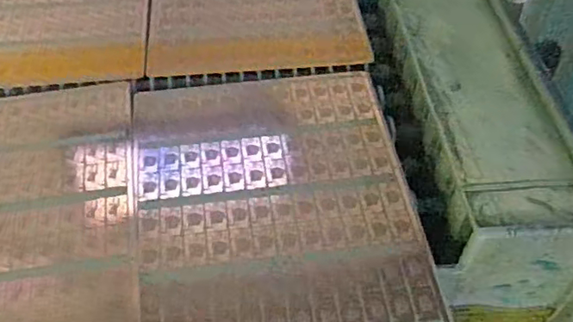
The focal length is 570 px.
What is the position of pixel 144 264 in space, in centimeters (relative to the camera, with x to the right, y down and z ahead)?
(-14.4, 10.5, 57.0)

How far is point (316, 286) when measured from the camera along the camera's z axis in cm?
56.4

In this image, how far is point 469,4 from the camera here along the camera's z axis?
30.66 inches

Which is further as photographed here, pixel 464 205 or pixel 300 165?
pixel 300 165

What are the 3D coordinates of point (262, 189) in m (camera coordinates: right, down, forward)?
(-0.027, 0.032, 0.630)

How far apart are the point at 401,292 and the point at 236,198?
0.643ft

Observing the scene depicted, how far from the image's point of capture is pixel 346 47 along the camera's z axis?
30.35 inches

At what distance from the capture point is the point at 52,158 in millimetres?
652

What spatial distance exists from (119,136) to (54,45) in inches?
8.42

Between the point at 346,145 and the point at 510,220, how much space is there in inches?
7.93

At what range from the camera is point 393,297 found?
56.0 centimetres

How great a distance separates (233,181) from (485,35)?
383mm

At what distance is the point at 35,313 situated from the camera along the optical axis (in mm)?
535

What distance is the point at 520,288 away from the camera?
0.624m

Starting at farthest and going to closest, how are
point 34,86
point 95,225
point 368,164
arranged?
point 34,86 → point 368,164 → point 95,225

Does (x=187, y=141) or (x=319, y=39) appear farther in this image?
(x=319, y=39)

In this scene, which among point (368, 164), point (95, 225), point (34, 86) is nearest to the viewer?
point (95, 225)

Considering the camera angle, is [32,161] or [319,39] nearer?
[32,161]

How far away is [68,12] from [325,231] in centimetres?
51.7

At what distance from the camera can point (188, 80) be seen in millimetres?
740

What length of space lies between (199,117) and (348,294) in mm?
283

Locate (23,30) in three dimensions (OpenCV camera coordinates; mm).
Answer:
(-379, -188, 795)

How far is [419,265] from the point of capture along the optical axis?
0.586 m
